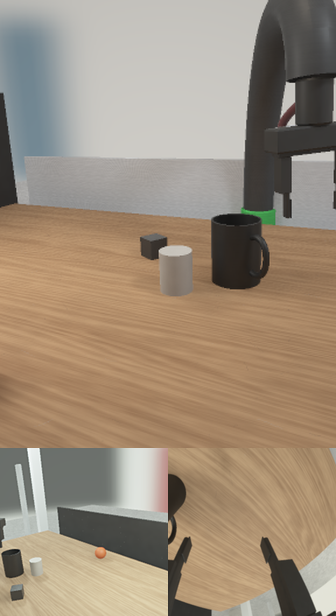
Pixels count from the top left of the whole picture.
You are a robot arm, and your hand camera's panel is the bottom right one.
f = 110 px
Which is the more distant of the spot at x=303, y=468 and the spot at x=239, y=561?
the spot at x=239, y=561

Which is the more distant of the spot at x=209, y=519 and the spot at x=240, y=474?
the spot at x=209, y=519

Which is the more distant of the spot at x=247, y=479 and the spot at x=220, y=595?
the spot at x=220, y=595

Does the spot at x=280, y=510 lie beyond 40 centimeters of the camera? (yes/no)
no

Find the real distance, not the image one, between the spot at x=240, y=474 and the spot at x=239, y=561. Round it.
23 centimeters

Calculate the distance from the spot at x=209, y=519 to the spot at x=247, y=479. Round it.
11 centimeters

